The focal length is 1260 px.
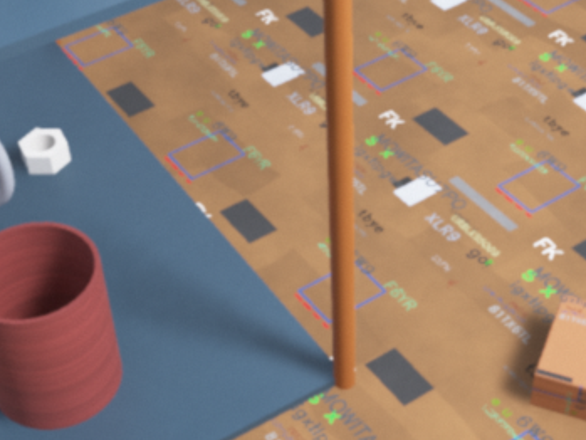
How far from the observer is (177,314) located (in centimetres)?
82.6

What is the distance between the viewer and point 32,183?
926 millimetres

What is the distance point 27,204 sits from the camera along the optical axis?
910mm

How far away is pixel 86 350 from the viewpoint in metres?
0.732

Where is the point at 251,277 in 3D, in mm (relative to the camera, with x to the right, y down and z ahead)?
(-28, 39, 848)

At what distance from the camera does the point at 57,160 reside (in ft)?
3.052

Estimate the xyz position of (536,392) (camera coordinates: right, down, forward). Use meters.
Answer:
(0.146, 0.103, 0.759)

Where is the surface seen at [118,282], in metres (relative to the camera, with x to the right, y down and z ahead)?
(-0.118, 0.043, 0.849)

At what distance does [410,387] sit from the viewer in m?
0.784

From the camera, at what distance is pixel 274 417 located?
30.31 inches

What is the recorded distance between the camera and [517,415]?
2.509 ft

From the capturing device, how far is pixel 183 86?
3.328ft
